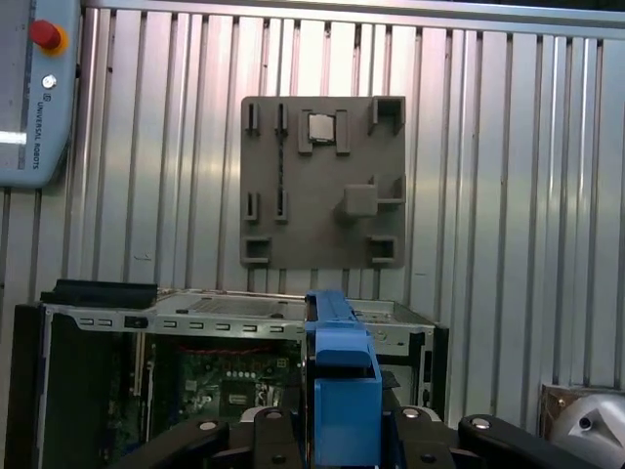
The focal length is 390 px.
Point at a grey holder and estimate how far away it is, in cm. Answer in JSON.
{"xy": [324, 158], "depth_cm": 48.4}
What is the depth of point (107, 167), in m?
0.492
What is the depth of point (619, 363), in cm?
48.9
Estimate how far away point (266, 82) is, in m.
0.496
